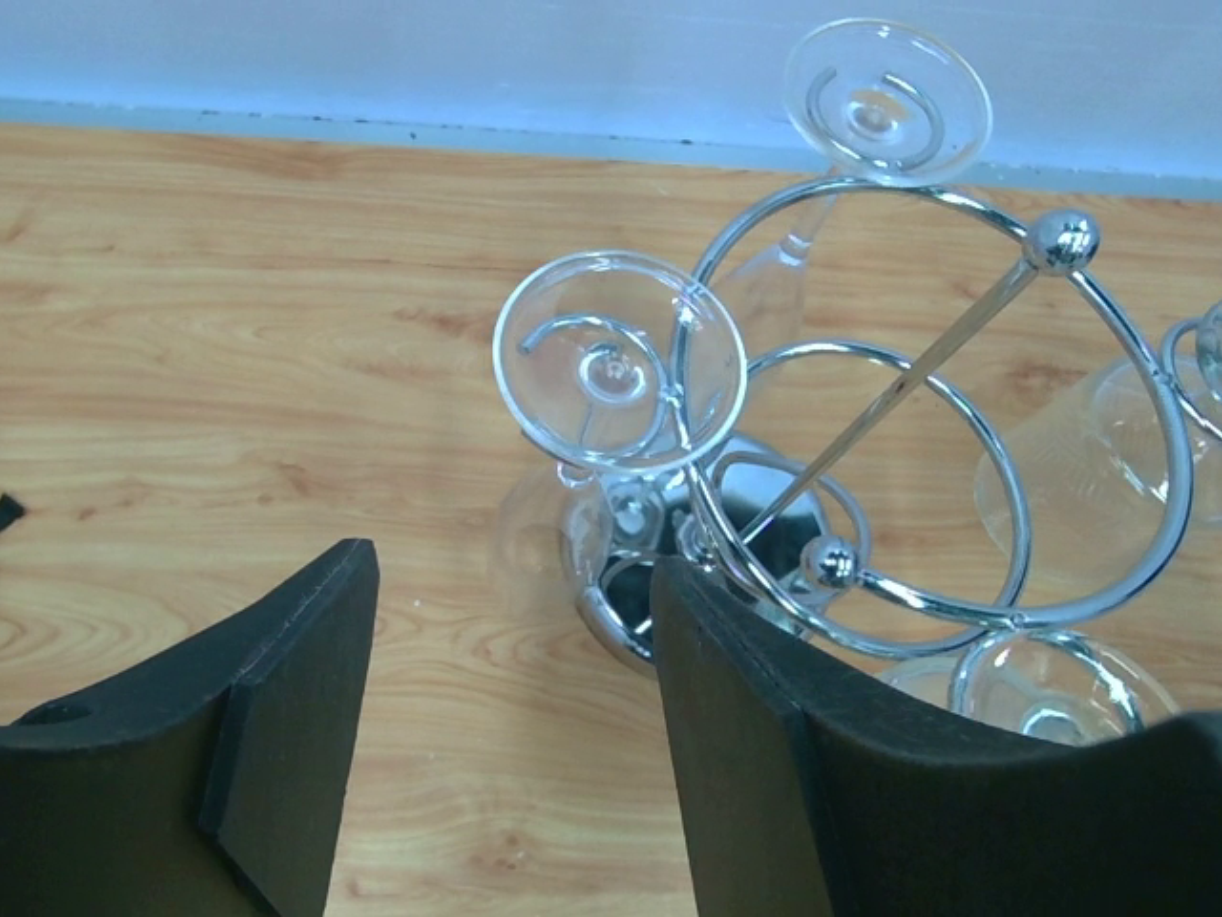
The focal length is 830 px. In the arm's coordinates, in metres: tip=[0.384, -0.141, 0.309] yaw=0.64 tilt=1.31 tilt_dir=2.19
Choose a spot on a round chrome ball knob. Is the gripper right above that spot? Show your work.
Round chrome ball knob: at (1064, 237)
Spot straight below the gripper: (475, 748)
Gap right in the picture ≈ 0.111 m
Gap up in the picture ≈ 0.068 m
Picture right, in the arm's axes = (cos(yaw), sin(yaw)) = (cos(0.64), sin(0.64)) = (0.802, 0.597)
Picture up, in the arm's axes = (-sin(yaw), cos(yaw)) = (-0.597, 0.802)
Move = gap right × picture right + gap up × picture up = 0.111 × (0.802, 0.597) + 0.068 × (-0.597, 0.802) = (0.048, 0.121) m
New position = tip + move = (0.384, -0.141) + (0.048, 0.121) = (0.432, -0.020) m
Length of the move = √(0.048² + 0.121²) = 0.130 m
Lined up (within 0.02 m)? 0.130 ≥ 0.02, so no
